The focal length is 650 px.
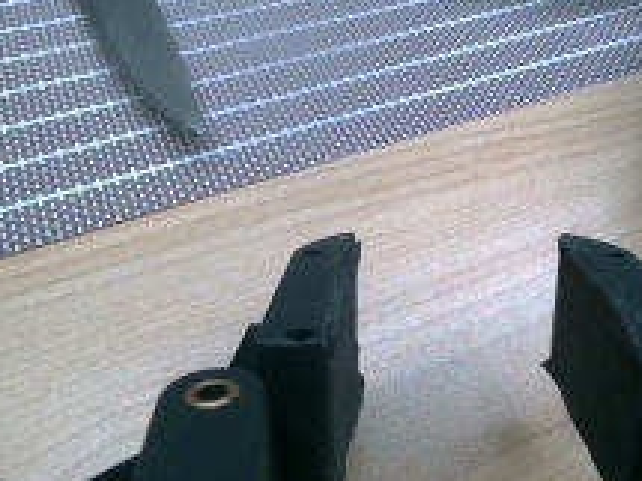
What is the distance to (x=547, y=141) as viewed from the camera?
0.154 meters

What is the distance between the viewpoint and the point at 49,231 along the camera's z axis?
14.0cm

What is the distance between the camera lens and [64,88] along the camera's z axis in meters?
0.167

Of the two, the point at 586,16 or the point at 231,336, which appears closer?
the point at 231,336

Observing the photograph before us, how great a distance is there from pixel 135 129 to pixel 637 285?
119 millimetres

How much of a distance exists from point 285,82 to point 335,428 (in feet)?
0.368

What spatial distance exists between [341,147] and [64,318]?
0.069 meters

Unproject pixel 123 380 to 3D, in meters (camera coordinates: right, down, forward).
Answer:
(-0.035, 0.025, 0.120)

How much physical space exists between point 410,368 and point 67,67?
11.7 centimetres

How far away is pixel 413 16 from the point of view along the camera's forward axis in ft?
0.607

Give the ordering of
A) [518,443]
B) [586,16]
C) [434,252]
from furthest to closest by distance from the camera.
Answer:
[586,16] > [434,252] > [518,443]

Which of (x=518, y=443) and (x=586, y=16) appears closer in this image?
(x=518, y=443)

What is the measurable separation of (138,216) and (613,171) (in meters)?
0.109

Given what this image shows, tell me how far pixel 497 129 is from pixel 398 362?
0.069 meters

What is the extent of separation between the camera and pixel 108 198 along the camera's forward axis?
145mm

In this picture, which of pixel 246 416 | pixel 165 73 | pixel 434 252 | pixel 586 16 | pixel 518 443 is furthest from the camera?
pixel 586 16

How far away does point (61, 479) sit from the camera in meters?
0.110

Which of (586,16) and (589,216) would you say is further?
(586,16)

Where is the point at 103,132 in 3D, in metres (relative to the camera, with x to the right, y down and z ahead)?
(-0.050, -0.025, 0.157)

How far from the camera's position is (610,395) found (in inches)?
2.94

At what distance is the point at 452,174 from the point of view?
149 millimetres

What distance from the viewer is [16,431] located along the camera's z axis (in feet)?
0.377

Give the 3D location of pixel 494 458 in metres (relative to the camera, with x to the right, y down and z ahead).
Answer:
(0.030, 0.038, 0.109)
